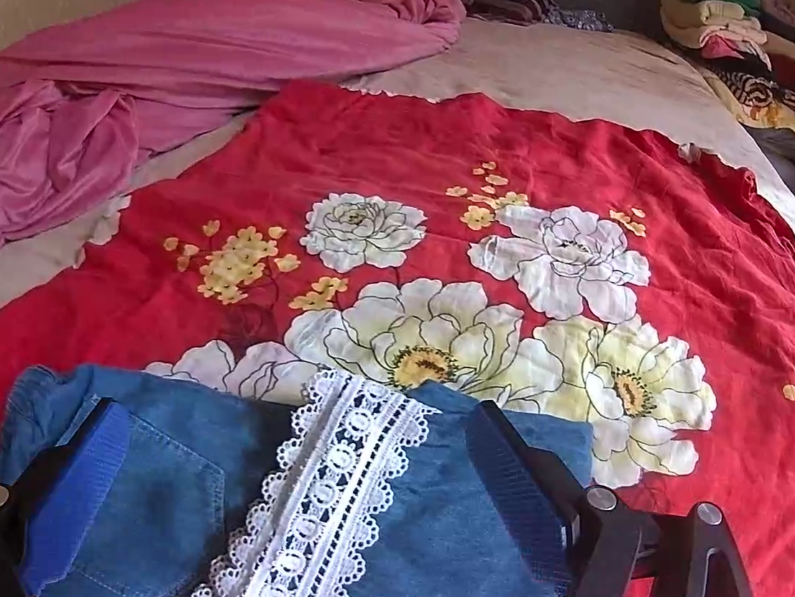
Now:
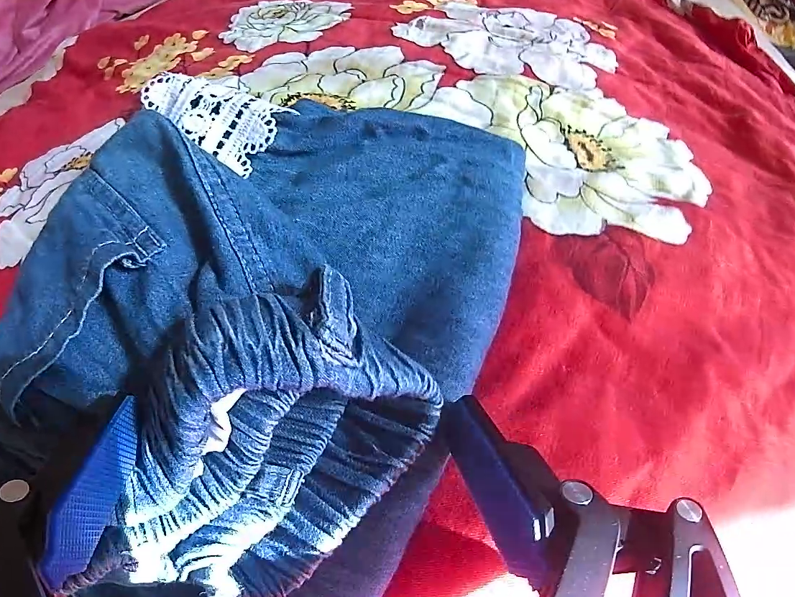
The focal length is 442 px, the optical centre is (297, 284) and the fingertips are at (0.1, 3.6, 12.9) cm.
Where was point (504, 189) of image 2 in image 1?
[583, 473]
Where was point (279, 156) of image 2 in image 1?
[431, 456]
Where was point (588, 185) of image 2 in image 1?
[632, 436]
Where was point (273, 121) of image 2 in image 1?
[425, 422]
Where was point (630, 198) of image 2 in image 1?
[659, 439]
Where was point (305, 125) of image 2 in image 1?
[448, 423]
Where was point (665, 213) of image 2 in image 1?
[682, 448]
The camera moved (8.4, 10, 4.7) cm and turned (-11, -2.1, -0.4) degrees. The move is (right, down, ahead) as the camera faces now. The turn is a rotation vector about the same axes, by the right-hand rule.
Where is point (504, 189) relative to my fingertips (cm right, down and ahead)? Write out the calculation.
Match in image 1: (583, 473)
Lens distortion: too large to triangulate
Estimated depth ≈ 14.8 cm
Right of the camera ≈ 7.6 cm
Down from the camera ≈ -3.5 cm
Offset = (right, down, depth) - fingertips = (7.6, -3.5, 14.8) - (0.1, 3.6, 12.9) = (7.5, -7.1, 1.9) cm
Between the fingers? no
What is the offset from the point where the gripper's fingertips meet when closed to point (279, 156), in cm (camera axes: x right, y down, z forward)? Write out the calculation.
Match in image 1: (431, 456)
Lens distortion: too large to triangulate
Estimated depth ≈ 17.2 cm
Right of the camera = (x - centre x) · depth / focal length = (279 - 297) · 17.2 / 442 = -0.7 cm
Down from the camera = (y - centre y) · depth / focal length = (156 - 284) · 17.2 / 442 = -5.0 cm
Offset = (right, down, depth) - fingertips = (-0.7, -5.0, 17.2) - (0.1, 3.6, 12.9) = (-0.8, -8.6, 4.3) cm
Between the fingers? no
